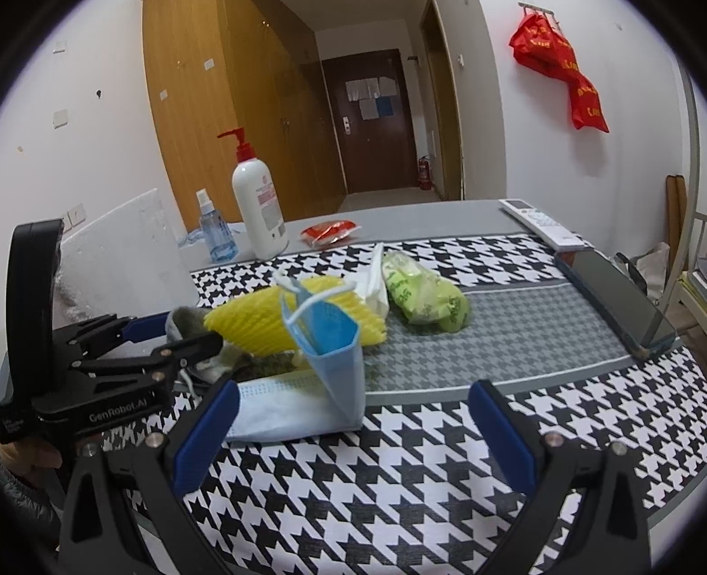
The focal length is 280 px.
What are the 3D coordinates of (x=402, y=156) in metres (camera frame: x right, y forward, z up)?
(0.673, 3.440, 1.810)

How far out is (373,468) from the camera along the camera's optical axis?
0.126m

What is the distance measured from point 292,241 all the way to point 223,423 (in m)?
0.372

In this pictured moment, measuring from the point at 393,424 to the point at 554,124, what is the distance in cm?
143.6

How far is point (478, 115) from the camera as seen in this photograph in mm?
1213

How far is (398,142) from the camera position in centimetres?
333.7

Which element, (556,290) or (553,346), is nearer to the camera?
(553,346)

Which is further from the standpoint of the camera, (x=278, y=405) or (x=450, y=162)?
(x=450, y=162)

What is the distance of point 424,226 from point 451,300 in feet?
0.727

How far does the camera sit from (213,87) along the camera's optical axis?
103.3cm

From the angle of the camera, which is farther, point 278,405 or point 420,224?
point 420,224

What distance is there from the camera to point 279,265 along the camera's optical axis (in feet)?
1.200

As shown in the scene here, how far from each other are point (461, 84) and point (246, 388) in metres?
1.937

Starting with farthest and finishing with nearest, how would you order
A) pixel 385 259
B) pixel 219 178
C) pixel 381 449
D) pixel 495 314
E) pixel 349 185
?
pixel 349 185, pixel 219 178, pixel 385 259, pixel 495 314, pixel 381 449

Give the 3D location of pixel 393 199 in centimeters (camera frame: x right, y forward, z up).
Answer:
(49.0, 325.6, 109.1)

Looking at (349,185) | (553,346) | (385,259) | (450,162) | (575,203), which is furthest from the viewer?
(349,185)

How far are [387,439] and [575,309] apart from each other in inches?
7.92

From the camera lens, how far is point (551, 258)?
264 millimetres

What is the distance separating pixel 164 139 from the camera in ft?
3.933

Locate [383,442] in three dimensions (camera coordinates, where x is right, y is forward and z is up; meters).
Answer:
(0.017, 0.139, -0.089)

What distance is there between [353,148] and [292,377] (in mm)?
3844

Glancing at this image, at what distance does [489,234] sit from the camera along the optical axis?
33.8cm

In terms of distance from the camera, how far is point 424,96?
2.605 m
